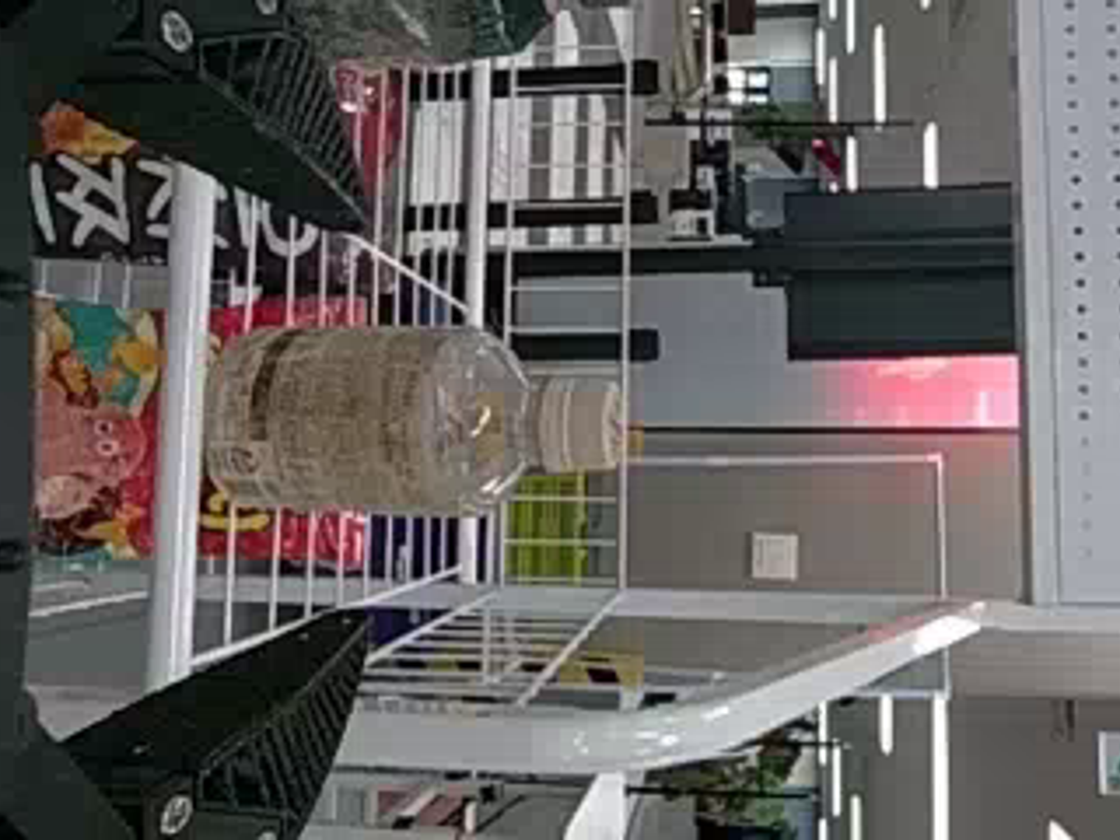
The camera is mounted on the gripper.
<question>The cream cap — how wide is it in reality?</question>
<answer>2.5 centimetres</answer>
